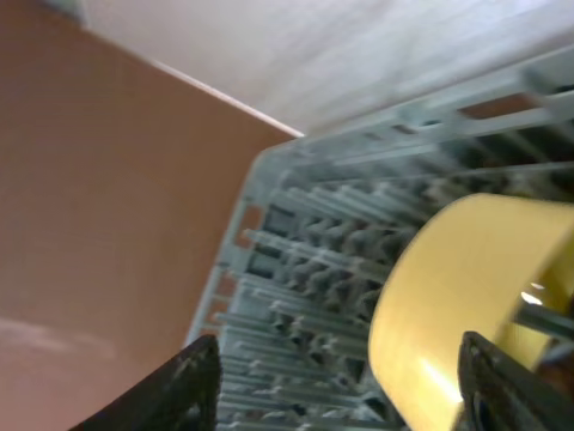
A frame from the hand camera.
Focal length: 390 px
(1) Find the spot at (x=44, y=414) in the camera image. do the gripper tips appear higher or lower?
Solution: higher
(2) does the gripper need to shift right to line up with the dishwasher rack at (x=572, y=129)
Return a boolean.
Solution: true
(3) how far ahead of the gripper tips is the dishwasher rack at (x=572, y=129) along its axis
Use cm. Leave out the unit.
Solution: 13.7
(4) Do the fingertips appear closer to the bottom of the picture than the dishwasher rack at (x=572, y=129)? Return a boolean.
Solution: true
